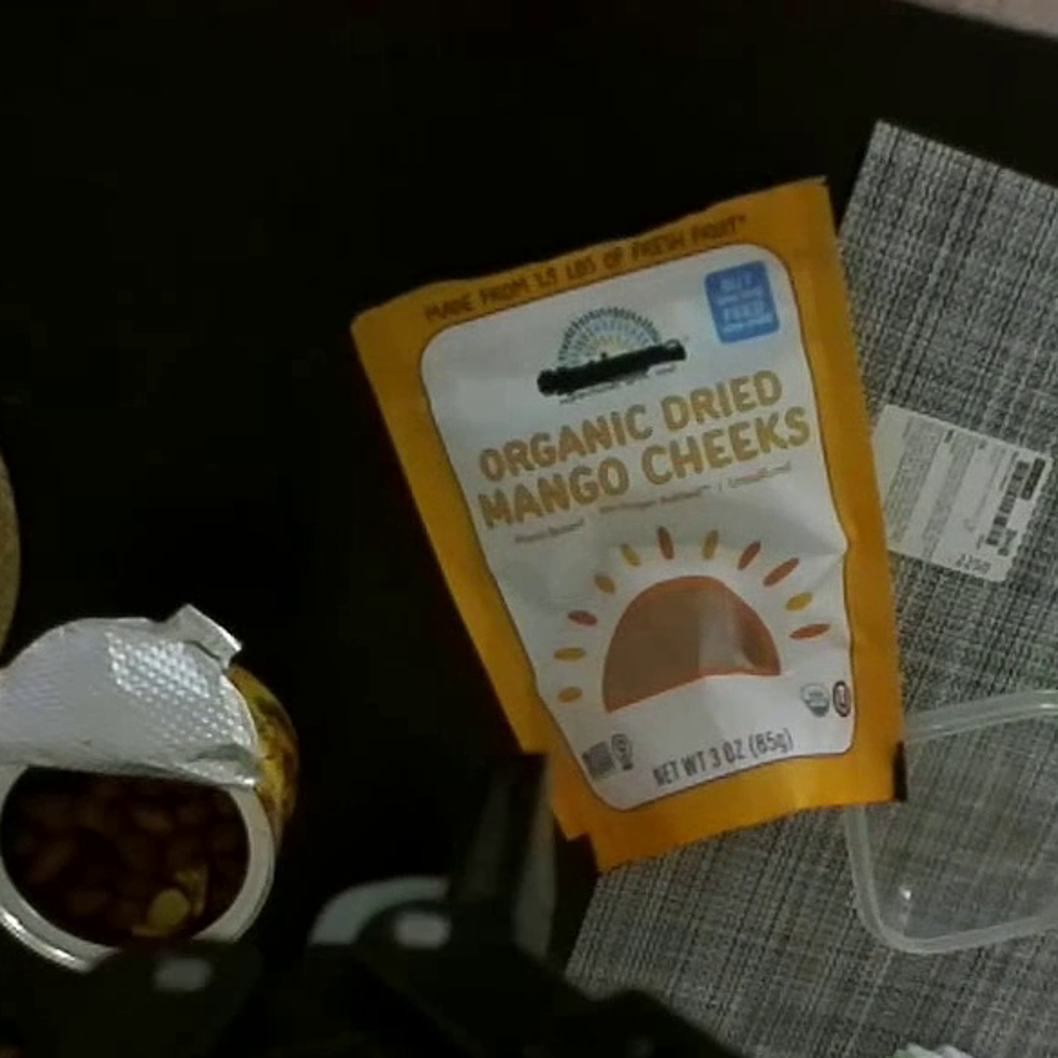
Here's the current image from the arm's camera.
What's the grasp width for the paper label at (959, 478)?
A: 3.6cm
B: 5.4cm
B
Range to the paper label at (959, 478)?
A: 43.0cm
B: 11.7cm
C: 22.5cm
A
